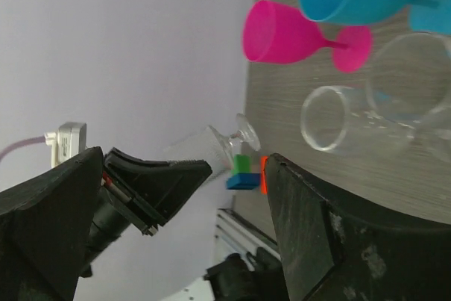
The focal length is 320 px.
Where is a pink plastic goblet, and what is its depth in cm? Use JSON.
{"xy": [284, 37], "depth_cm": 40.6}
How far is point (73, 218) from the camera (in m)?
0.12
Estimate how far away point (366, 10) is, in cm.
30.5
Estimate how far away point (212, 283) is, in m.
0.53
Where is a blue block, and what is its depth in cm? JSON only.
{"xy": [244, 181], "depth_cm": 66.3}
